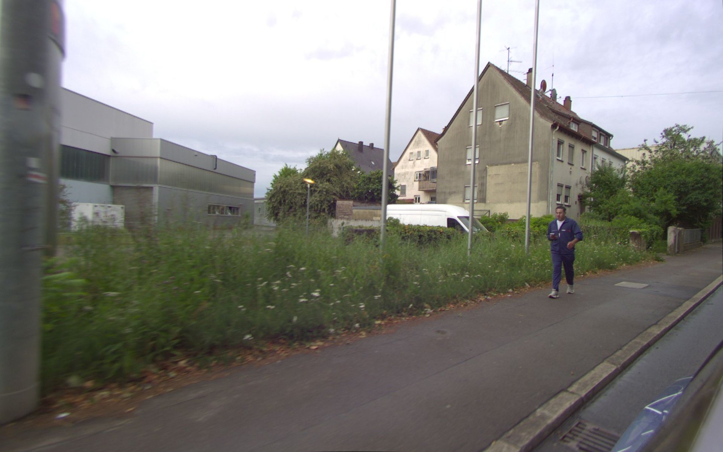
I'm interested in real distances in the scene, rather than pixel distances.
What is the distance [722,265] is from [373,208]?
19.6 m

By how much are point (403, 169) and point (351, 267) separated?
42443 mm

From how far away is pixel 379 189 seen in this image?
108 ft

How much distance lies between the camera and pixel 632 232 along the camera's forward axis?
52.4ft

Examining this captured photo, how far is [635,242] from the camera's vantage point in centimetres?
1576

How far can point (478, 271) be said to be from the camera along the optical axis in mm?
7719

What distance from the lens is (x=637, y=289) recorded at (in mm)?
7907

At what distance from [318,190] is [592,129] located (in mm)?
23440

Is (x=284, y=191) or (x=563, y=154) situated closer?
(x=563, y=154)

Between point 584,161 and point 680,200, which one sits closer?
point 680,200

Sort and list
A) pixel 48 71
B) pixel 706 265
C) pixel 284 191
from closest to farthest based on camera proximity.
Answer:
pixel 48 71 < pixel 706 265 < pixel 284 191

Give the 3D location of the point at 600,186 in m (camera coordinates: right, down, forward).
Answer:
(15.76, -2.20, 24.20)

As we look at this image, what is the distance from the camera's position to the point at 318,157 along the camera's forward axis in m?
40.0

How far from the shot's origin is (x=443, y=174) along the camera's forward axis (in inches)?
1190

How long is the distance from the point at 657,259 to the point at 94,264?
1805cm

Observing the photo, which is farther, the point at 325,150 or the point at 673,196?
the point at 325,150

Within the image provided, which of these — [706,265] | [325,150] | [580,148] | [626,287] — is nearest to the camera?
[626,287]

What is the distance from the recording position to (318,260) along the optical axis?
594 centimetres

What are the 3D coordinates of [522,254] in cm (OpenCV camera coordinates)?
(445, 84, 999)

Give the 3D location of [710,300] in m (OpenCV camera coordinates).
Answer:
(7.21, 1.54, 7.63)

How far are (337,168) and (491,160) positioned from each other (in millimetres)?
15138

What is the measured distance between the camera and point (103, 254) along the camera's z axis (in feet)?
15.6

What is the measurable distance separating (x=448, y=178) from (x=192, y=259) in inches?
1072
